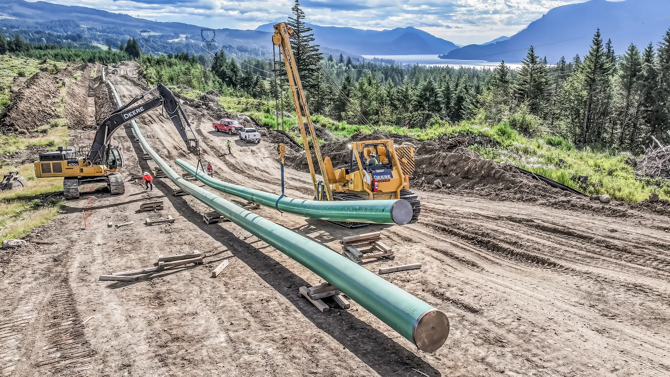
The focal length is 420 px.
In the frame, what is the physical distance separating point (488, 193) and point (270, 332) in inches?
553

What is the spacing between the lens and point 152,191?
81.4 feet

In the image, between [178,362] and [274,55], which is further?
[274,55]

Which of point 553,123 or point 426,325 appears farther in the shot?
point 553,123

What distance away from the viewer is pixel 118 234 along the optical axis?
53.5ft

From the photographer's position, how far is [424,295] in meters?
9.98

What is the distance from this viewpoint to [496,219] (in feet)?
51.0

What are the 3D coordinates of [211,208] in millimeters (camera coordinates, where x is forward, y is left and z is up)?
(18156, 5413, -860)

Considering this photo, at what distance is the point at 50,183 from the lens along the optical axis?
84.4ft

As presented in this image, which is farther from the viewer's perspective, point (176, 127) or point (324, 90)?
point (324, 90)

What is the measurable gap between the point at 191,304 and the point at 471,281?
7021mm

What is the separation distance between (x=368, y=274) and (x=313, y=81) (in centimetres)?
5894

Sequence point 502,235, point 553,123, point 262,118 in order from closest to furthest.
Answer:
point 502,235
point 262,118
point 553,123

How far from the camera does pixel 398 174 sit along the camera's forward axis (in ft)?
51.7

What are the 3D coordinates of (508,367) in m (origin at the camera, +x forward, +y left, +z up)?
(7.03, -2.94, -3.03)

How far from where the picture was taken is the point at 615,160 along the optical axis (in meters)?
21.6

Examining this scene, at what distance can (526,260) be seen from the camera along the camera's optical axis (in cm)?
1213

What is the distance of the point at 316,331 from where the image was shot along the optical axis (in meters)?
8.47

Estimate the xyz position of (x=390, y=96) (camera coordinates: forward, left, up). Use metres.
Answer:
(79.06, -10.50, 17.57)

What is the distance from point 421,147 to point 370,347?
19.3 m

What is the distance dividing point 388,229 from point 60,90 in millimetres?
56447

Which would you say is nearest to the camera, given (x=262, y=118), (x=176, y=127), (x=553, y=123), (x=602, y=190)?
(x=602, y=190)

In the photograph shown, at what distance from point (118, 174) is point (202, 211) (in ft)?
24.8
